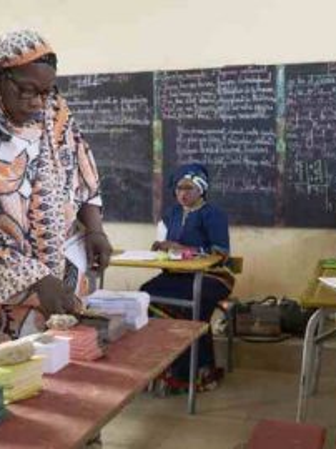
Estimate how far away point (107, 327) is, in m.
1.674
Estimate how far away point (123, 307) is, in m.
1.863
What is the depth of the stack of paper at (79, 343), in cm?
155.9
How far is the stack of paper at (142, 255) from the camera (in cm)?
362.7
